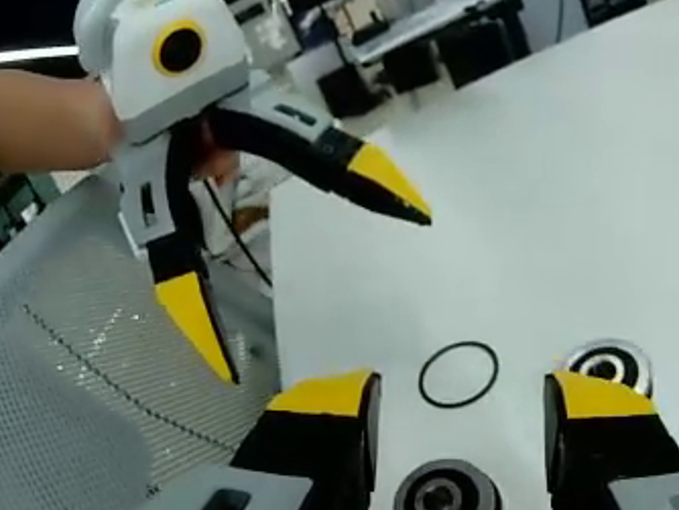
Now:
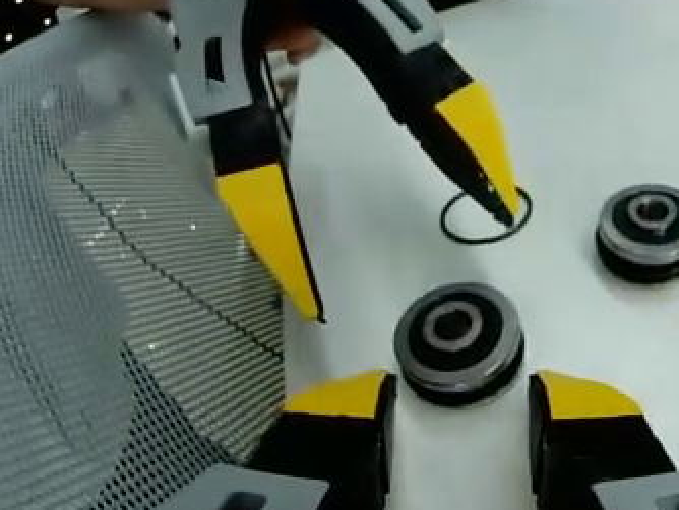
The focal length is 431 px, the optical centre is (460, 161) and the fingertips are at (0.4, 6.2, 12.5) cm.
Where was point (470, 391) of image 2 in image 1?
out of view
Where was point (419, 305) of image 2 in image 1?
[409, 482]
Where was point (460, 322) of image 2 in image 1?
[443, 498]
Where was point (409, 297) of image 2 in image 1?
[402, 476]
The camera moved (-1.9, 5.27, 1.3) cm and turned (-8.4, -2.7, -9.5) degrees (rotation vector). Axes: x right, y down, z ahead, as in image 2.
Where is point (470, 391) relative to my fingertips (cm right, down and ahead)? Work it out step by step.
Match in image 1: out of view, so can't triangulate
Estimated depth: about 11.4 cm
Right of the camera: about 0.3 cm
Down from the camera: about 6.8 cm
Offset = (right, down, depth) - fingertips = (0.3, 6.8, 11.4) - (0.4, 6.2, 12.5) = (-0.1, 0.6, -1.1) cm
Between the fingers? yes
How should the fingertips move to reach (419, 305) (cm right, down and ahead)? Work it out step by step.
Match in image 1: (409, 482)
Lens distortion: too large to triangulate
Estimated depth: about 14.1 cm
Right of the camera: about -1.4 cm
Down from the camera: about 4.9 cm
Offset = (right, down, depth) - fingertips = (-1.4, 4.9, 14.1) - (0.4, 6.2, 12.5) = (-1.8, -1.3, 1.6) cm
Between the fingers? no
